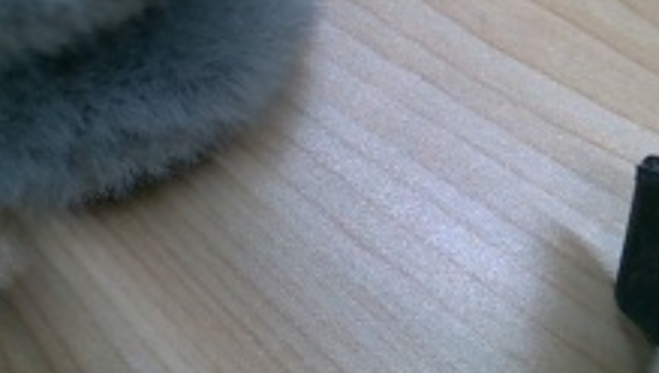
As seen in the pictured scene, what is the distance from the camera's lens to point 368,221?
10.4 centimetres

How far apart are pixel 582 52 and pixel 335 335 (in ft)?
0.223

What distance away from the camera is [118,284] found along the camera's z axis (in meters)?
0.095

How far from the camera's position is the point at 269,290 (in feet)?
0.322

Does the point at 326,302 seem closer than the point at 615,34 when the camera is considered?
Yes

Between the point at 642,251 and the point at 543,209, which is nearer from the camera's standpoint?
the point at 642,251

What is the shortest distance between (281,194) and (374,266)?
0.018 metres

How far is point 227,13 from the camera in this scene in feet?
0.301

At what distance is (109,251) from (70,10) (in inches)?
1.59

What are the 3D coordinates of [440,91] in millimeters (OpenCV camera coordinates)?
(19, -16, 115)

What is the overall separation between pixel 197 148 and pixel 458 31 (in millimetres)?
54

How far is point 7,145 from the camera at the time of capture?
8.0 cm

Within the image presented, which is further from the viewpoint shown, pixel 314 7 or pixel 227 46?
pixel 314 7

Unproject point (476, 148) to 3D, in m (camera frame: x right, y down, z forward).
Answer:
(0.024, -0.006, 0.111)

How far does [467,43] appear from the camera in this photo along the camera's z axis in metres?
0.120

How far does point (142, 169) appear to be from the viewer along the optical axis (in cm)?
9.0

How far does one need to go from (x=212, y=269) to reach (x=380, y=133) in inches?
1.41

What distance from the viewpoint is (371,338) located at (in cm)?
9.7

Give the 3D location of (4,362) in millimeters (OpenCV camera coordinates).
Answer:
(-46, 25, 89)

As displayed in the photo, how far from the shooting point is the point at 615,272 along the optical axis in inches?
4.17

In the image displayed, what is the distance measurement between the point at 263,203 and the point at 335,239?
1.2cm
